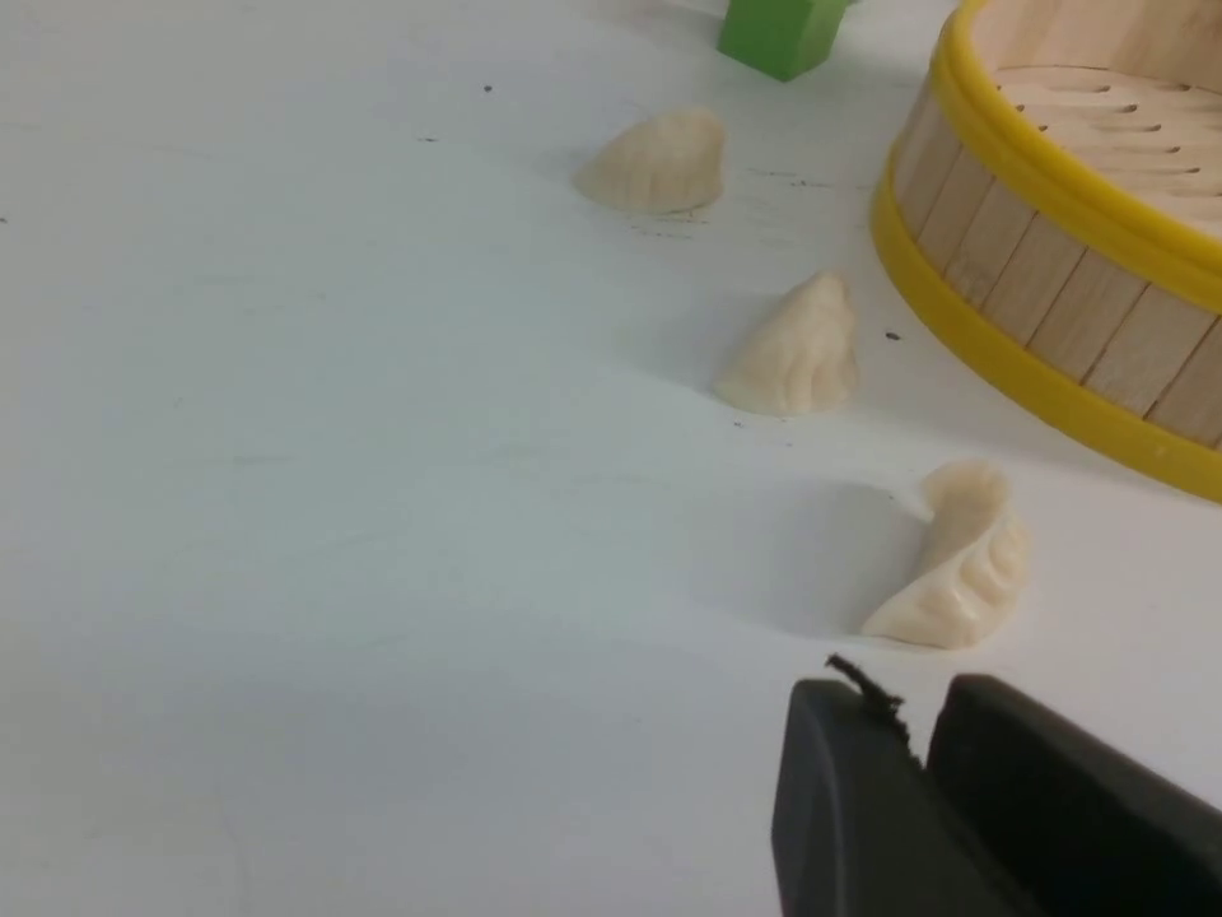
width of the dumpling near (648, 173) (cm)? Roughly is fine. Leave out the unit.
3

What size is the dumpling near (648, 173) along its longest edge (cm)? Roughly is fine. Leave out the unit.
5

